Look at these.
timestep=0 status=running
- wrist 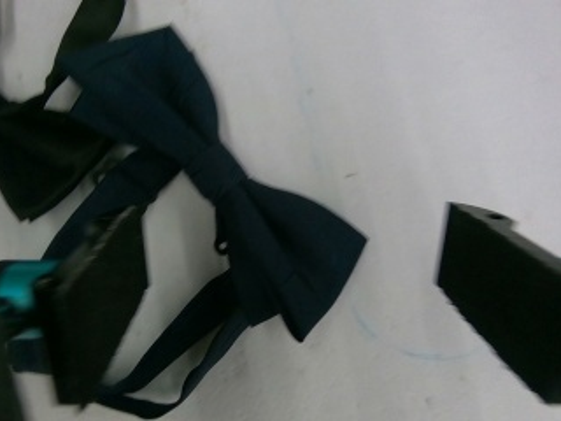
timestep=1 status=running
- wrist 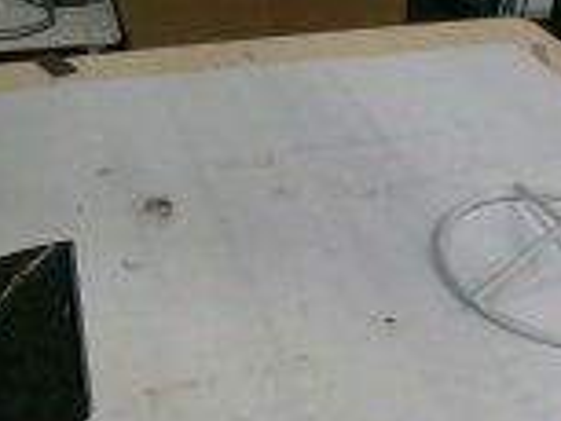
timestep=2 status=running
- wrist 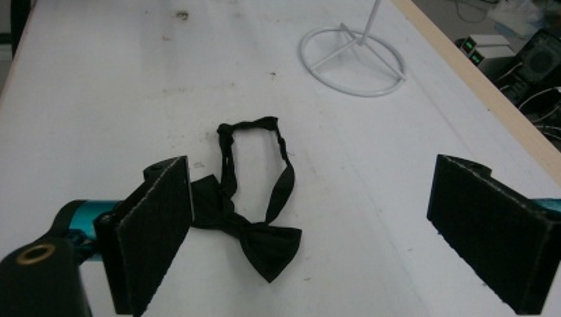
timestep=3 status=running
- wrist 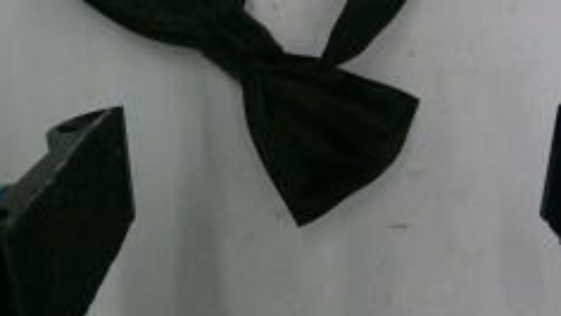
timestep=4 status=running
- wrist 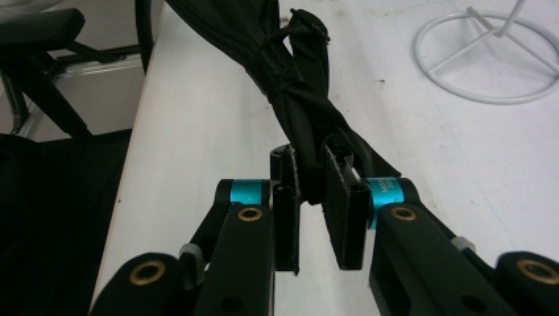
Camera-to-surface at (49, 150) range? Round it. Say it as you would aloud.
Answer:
forty-seven centimetres
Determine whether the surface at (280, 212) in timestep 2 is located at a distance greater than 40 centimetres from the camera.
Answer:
no
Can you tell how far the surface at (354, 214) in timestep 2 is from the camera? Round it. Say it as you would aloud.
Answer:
twenty-four centimetres
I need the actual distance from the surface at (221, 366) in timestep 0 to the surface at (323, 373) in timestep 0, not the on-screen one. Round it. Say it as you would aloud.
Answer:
four centimetres
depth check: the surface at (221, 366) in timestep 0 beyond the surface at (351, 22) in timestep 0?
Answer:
no
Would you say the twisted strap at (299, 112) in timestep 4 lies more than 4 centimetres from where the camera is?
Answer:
yes
